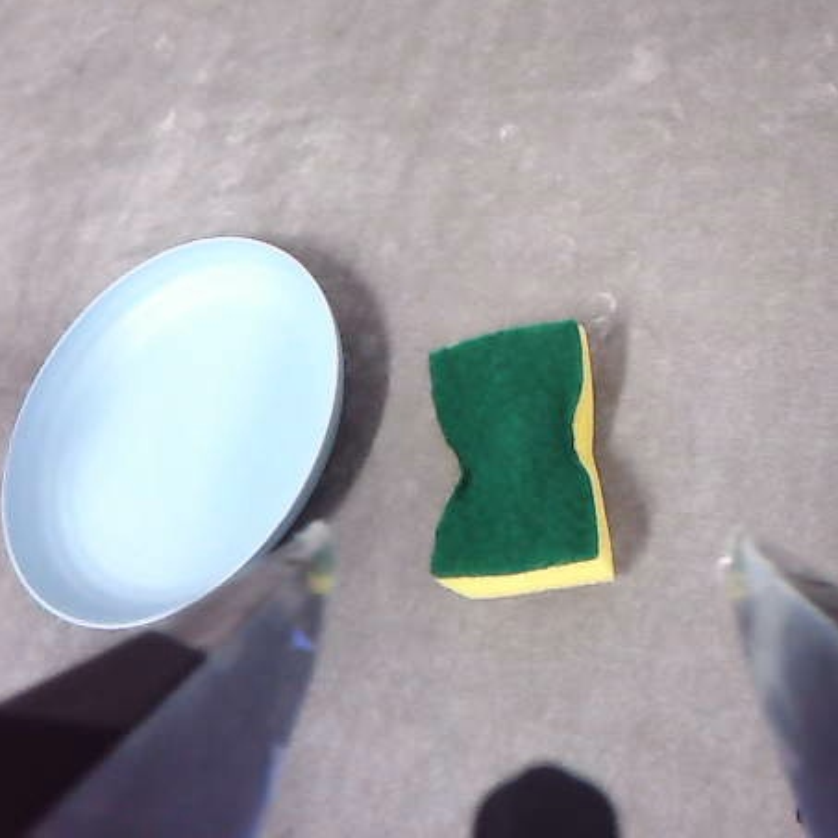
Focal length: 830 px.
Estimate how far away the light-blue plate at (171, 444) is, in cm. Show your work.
True size ≈ 20.5 cm
Edge pixels: (51, 610), (294, 259)
Size in pixels = √((294 - 51)² + (610 - 259)²) = 427 px
Distance from the camera = focal length · true size / size in pixels = 830 · 20.5 / 427 = 39.8 cm
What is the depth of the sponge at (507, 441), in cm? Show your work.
True size ≈ 10.3 cm
Edge pixels: (496, 334), (525, 593)
Size in pixels = √((525 - 496)² + (593 - 334)²) = 261 px
Distance from the camera = focal length · true size / size in pixels = 830 · 10.3 / 261 = 32.8 cm
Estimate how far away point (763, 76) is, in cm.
38.1
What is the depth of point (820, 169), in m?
0.352
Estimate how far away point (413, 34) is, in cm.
48.8
